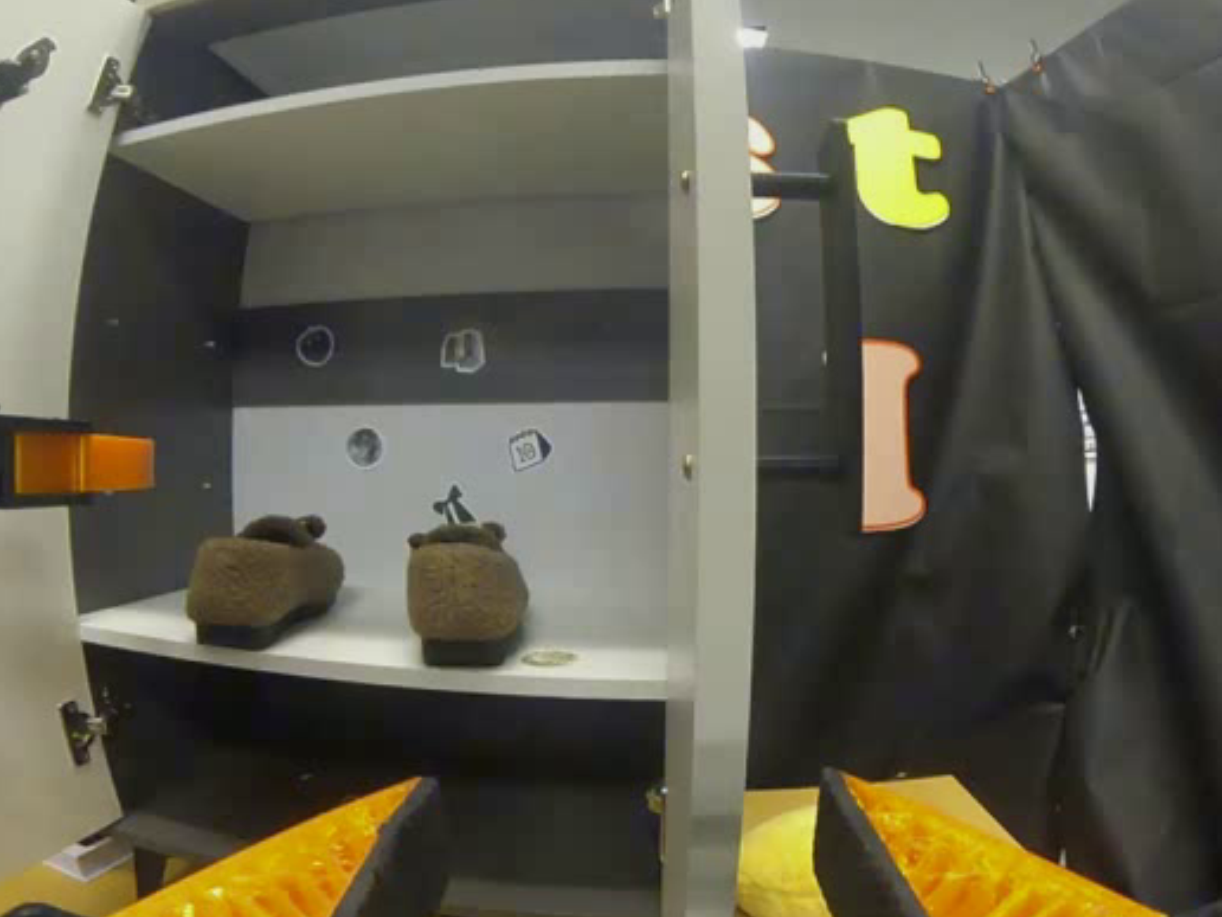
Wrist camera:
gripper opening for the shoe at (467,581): 3.1 in
